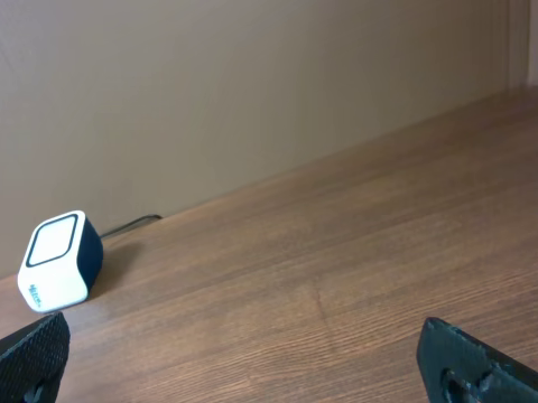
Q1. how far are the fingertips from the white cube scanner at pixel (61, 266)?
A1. 17.5 inches

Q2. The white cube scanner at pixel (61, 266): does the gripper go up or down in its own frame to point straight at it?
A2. down

